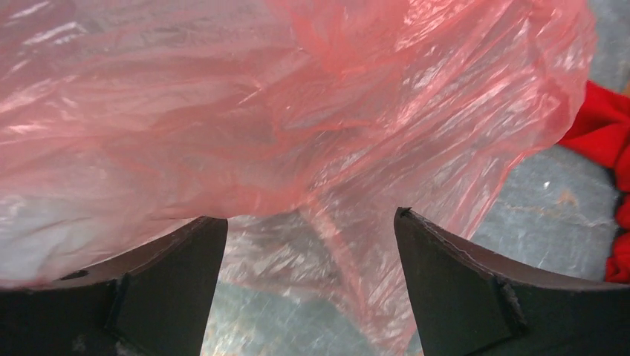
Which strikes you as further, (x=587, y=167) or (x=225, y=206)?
(x=587, y=167)

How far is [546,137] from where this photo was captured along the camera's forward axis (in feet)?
0.788

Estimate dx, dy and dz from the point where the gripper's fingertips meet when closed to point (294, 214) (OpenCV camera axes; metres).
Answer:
(-0.011, 0.007, 0.062)

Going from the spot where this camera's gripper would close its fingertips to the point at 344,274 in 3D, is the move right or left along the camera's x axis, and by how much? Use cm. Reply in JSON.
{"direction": "right", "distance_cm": 2.2}

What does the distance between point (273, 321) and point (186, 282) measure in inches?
4.87

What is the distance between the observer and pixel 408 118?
22.4 centimetres

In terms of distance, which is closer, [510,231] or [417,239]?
[417,239]

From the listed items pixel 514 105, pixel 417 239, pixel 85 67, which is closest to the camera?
pixel 417 239

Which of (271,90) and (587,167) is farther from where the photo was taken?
(587,167)

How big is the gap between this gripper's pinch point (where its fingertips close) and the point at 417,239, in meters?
0.051

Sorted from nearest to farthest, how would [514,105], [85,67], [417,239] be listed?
[417,239], [85,67], [514,105]

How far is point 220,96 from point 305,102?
0.179ft

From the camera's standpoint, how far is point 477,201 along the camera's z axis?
0.233 m

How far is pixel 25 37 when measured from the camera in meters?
0.185

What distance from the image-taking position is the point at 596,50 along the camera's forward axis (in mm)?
249

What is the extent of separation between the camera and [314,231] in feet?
0.700

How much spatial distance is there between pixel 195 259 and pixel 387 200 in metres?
0.145

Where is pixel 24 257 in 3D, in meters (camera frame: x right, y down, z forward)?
(-0.168, 0.046, 0.185)

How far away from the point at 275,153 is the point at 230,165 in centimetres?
2.9

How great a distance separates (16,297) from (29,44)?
209 millimetres

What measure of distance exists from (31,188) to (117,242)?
0.057 metres

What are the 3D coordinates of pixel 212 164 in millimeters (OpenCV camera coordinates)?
(-63, -9, 202)

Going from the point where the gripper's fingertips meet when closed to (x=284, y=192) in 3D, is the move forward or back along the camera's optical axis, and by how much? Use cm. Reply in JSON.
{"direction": "forward", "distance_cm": 6.0}

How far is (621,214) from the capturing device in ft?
0.807

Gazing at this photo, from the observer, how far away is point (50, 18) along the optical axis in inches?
7.35

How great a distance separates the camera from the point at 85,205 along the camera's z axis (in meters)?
0.190

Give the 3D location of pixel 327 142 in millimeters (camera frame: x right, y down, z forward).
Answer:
(9, -24, 214)
